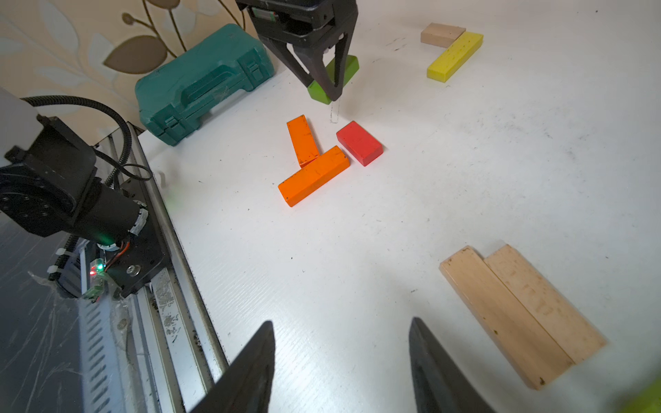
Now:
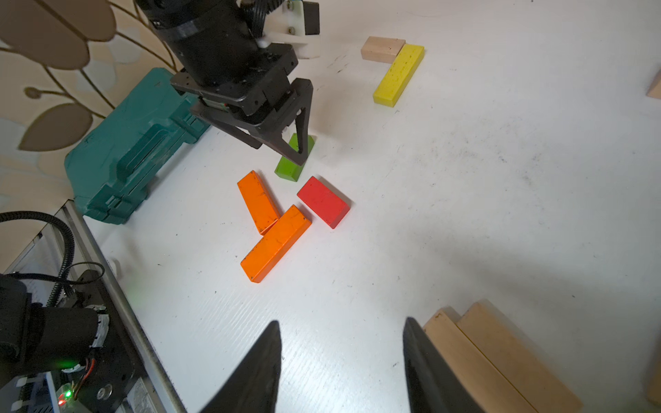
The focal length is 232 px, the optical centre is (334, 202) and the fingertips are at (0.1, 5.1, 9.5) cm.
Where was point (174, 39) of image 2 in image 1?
out of view
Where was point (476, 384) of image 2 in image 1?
[496, 311]
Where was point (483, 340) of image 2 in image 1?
[508, 276]
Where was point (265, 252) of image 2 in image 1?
[303, 179]
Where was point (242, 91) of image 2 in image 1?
[311, 1]
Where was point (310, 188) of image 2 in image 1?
[349, 129]
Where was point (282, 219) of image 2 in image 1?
[324, 156]
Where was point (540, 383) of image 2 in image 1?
[563, 318]
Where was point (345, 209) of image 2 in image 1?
[378, 149]
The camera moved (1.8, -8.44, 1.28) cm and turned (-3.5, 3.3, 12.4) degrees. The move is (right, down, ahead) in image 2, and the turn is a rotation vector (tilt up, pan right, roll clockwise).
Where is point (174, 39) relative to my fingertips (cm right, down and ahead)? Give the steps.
In image 1: out of view, so can't triangulate
Depth by eye ≈ 16.0 cm
Right of the camera ≈ -11.2 cm
Down from the camera ≈ -10.6 cm
From the fingertips = (right, down, depth) − fingertips = (-11.2, -10.6, 16.0) − (0.1, 5.1, 9.5) = (-11.3, -15.7, 6.5) cm
Between the fingers? no
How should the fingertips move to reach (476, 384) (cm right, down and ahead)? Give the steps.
In image 1: (496, 311)
Lens distortion: small
Without the rotation = (496, 311) rotated by (3.5, -3.3, -12.4) degrees = (490, 257)
Parallax in y = 257 − 384 = -127 px
Pixels from centre = 257 − 202 = 55 px
Depth = (focal length × move down − pixels from centre × move ahead) ÷ parallax = (232 × (-8.44) − 55 × 1.28) ÷ (-127) = (-1958.08 − 70.4) ÷ (-127) = -2028.48 ÷ (-127) = 16.0 cm
Right of the camera ≈ 9.8 cm
Down from the camera ≈ 11.8 cm
From the fingertips = (right, down, depth) − fingertips = (9.8, 11.8, 16.0) − (0.1, 5.1, 9.5) = (9.7, 6.7, 6.5) cm
Between the fingers? no
